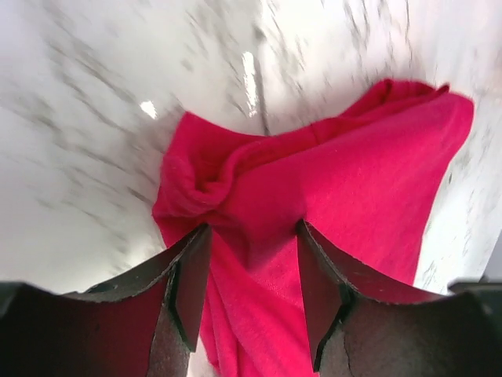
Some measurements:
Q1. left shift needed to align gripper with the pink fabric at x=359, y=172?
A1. no

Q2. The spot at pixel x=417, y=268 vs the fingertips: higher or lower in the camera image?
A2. In the camera image, the spot at pixel x=417, y=268 appears lower than the fingertips.

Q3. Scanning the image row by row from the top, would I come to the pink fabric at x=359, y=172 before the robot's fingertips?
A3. Yes.

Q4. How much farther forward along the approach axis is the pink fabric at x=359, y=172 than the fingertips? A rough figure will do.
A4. 1 in ahead.

